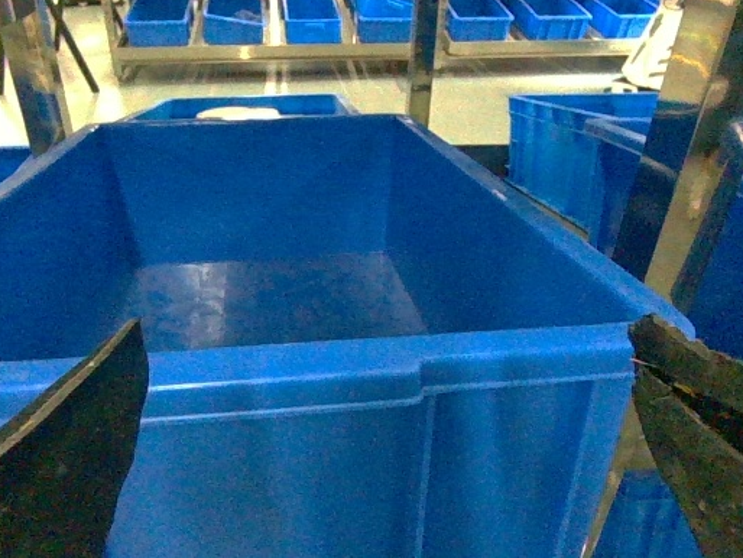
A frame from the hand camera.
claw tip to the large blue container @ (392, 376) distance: 4.2 in.
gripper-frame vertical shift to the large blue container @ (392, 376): 3.0 in down.
